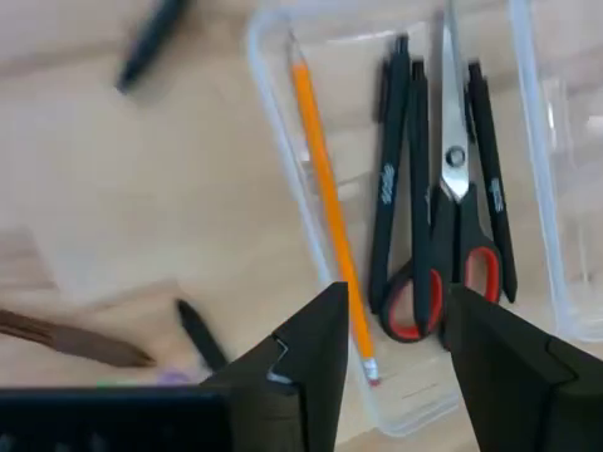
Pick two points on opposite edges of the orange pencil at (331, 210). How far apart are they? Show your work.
True size ~ 19.9 cm
Opposite edges: (291, 37), (373, 384)
Apparent size = sqrt((373 - 291)**2 + (384 - 37)**2) = 357 px
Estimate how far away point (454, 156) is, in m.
0.222
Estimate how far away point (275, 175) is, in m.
0.203
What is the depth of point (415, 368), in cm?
25.8
